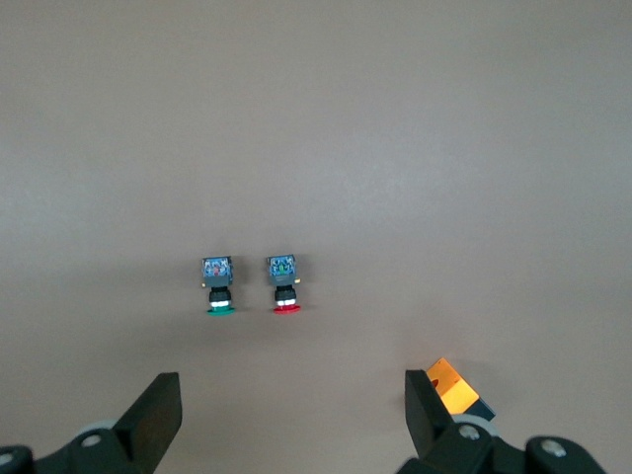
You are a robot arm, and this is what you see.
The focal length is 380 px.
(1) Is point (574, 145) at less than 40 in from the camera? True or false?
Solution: true
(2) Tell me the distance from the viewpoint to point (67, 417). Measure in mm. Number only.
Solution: 545
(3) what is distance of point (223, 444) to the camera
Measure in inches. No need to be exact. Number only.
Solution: 22
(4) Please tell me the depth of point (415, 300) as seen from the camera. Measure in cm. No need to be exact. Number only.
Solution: 54
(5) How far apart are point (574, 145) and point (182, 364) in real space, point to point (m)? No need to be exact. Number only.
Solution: 0.63
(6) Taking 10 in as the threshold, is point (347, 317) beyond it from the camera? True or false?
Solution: true
